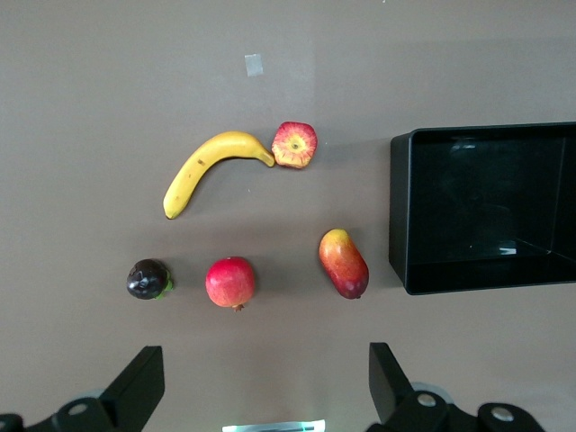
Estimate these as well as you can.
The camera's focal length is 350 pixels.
Tell me the horizontal and vertical moves to align the end effector with the banana at 200,163. No need to be exact.
Answer:
123 mm to the left, 114 mm up
Tell me the horizontal and vertical moves to align the end effector with the apple at 294,145. No need to be exact.
Answer:
15 mm to the right, 138 mm up
Tell me the horizontal and vertical moves to align the end effector with the box at 400,207. No need to be exact.
Answer:
172 mm to the right, 50 mm up
Is the box at 400,207 beyond where the jaws end up after a 100 mm advance along their pointing direction? Answer yes or no.
Answer:
yes
How far is the apple at 294,145 beyond where the jaws currently end, along the gripper axis? No need to be exact.
Answer:
341 mm
Along the gripper's axis, how far is the banana at 200,163 ahead of the jaws? No need to be exact.
Answer:
357 mm
